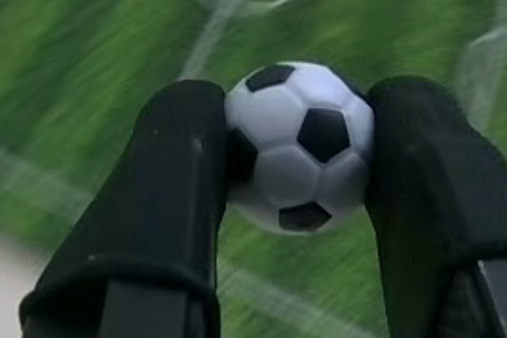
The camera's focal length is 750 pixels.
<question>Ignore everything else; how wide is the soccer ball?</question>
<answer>17mm</answer>
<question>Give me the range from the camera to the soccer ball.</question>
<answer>85mm</answer>
